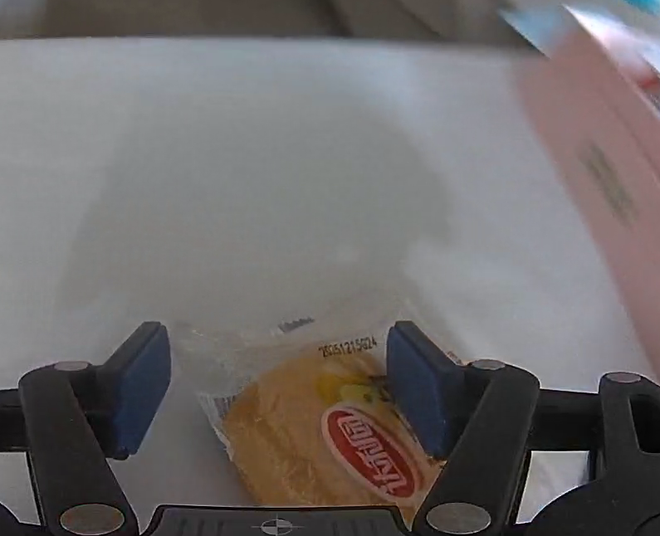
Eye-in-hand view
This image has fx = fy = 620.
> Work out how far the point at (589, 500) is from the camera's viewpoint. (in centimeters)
Its depth is about 6.4 centimeters.
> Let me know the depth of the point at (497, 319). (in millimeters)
226 millimeters or so.
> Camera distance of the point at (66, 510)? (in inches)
Roughly 2.5 inches.
